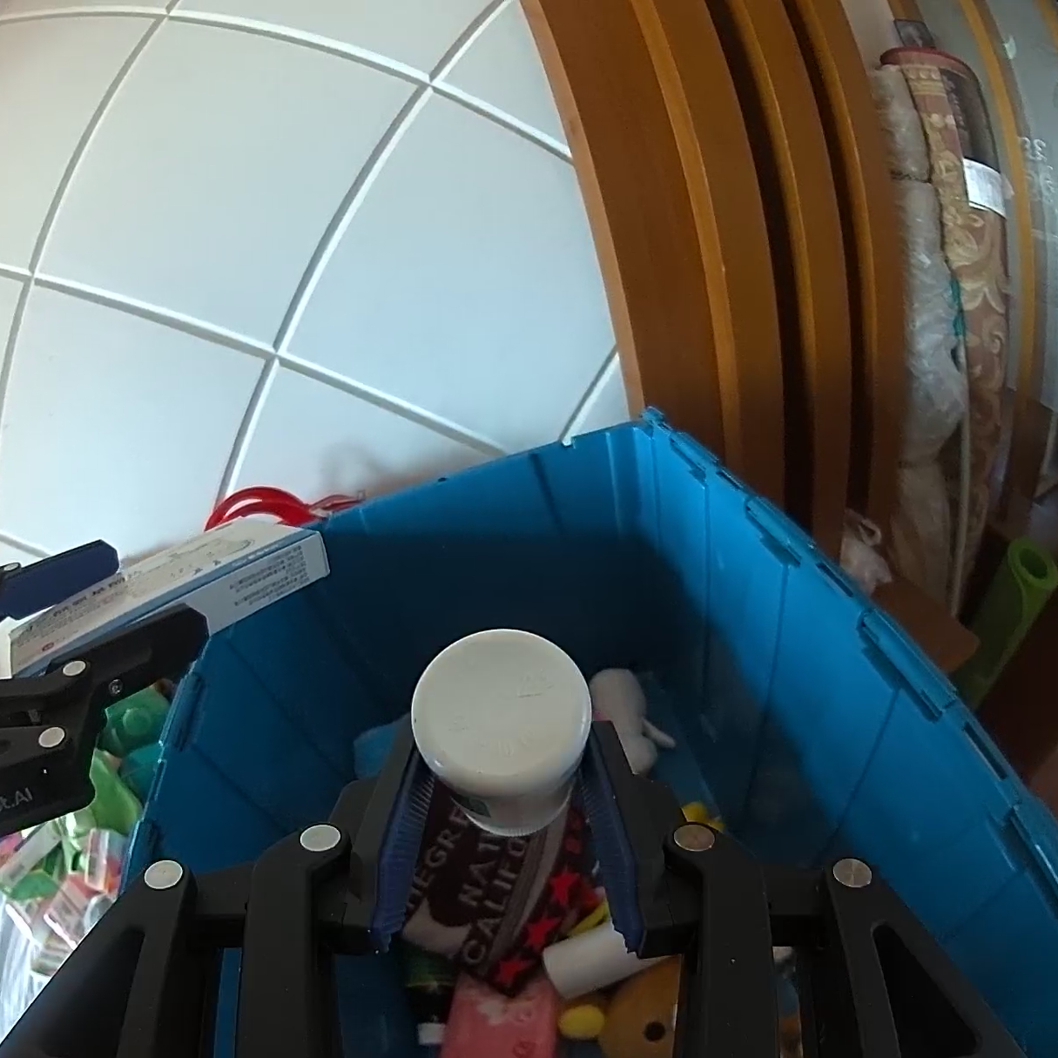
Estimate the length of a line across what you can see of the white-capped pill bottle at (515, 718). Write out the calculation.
True size ≈ 3.3 cm
Edge pixels: (443, 781), (577, 667)
Apparent size = √((577 - 443)² + (781 - 667)²) = 176 px
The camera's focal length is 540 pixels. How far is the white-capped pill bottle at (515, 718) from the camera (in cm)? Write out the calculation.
Distance from the camera = focal length × true size / apparent size = 540 × 3.3 / 176 = 10.1 cm
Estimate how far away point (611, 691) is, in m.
0.54
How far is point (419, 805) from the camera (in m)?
0.10
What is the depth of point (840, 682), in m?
0.24
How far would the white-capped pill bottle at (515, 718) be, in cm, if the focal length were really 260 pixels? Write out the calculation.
Distance from the camera = focal length × true size / apparent size = 260 × 3.3 / 176 = 4.9 cm
